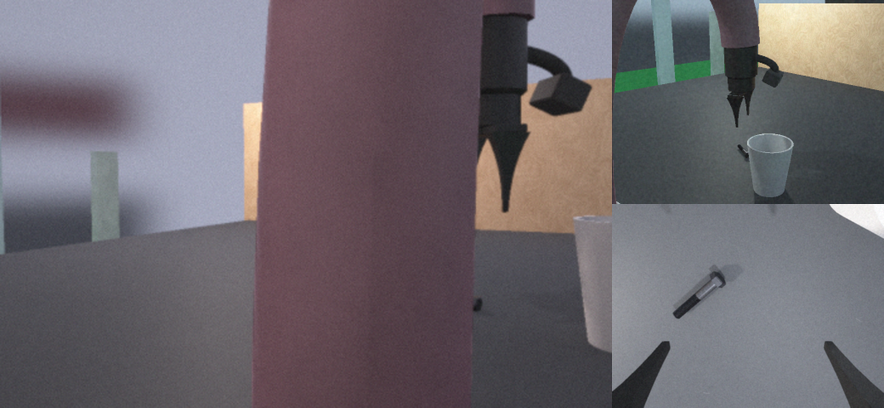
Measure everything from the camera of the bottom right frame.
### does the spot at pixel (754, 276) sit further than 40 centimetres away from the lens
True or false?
False.

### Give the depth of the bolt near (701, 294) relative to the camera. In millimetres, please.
About 178 millimetres.

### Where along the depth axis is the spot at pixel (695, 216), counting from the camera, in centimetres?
About 16.4 centimetres.

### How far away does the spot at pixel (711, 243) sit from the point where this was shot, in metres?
About 0.171 metres.

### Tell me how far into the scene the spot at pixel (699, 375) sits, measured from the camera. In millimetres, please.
About 224 millimetres.

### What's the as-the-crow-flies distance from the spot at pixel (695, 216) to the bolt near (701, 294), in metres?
About 0.059 metres.

